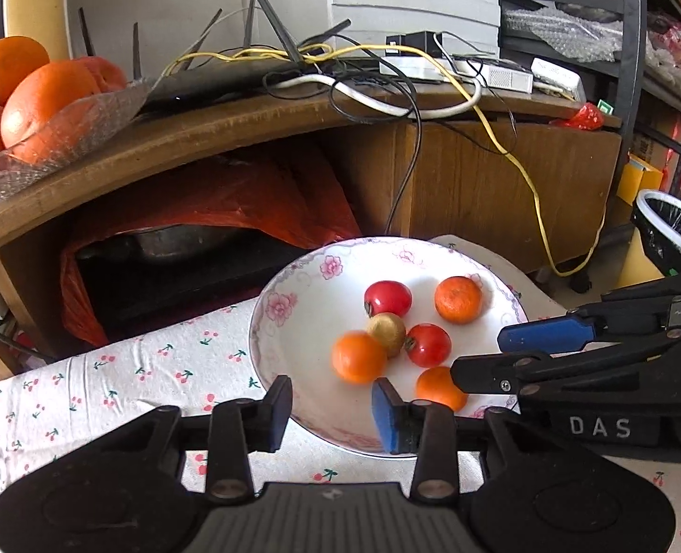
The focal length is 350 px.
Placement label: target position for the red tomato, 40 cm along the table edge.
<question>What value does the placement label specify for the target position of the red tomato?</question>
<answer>The placement label specifies 40 cm.</answer>
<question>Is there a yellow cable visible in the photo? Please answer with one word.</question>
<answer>Yes</answer>
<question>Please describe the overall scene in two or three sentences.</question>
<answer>A white plate with a pink floral pattern holds several small orange, red and brownish round items on a cloth printed with cherries. Black gripper jaws extend into the view from the bottom and the right. Behind the plate, a wooden shelf supports tangled cables, electronic devices and a clear container of orange fruit.</answer>
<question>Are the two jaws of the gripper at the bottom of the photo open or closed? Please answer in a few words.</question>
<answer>They are open.</answer>
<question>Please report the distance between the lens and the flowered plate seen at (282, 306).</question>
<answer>243 millimeters.</answer>
